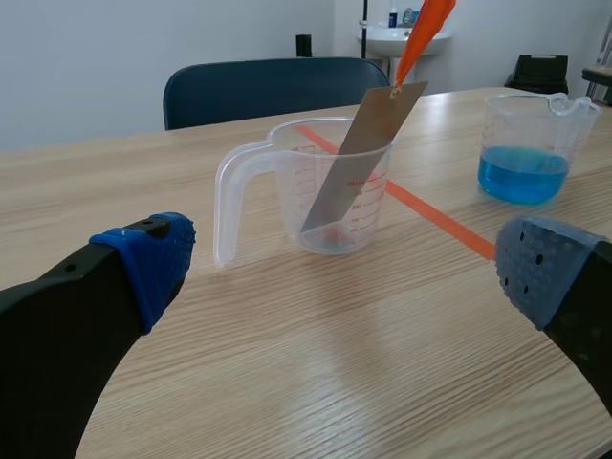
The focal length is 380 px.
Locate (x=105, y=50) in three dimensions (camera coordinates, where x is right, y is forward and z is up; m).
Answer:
(-0.691, 1.261, 0.632)

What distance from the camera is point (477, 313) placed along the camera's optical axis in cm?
23.9

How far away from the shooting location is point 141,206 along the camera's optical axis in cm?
37.4

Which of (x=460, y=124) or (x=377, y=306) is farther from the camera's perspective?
(x=460, y=124)

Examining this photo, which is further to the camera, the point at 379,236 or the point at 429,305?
the point at 379,236

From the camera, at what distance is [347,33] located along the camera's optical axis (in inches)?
87.69

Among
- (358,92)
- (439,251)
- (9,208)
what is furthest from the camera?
(358,92)

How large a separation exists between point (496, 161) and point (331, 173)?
201mm

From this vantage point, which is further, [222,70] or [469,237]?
[222,70]

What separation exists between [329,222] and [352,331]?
82 millimetres

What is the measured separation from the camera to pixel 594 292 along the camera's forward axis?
7.8 cm

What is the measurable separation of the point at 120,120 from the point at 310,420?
1.482 meters

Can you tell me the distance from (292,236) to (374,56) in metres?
2.239

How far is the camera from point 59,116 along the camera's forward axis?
1.294m

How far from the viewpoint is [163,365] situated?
208 millimetres

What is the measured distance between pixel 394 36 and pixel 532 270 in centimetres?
239.2

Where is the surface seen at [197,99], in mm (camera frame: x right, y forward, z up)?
(-200, 668, 244)

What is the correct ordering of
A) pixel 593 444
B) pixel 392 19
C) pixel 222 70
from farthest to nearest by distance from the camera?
pixel 392 19 > pixel 222 70 > pixel 593 444

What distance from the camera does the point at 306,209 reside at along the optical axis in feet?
0.879

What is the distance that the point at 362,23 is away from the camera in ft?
6.983

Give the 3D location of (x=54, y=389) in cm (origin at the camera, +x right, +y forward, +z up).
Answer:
(-4.5, 6.6, -2.7)

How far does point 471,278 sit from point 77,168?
462 mm

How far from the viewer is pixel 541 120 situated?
31.9cm
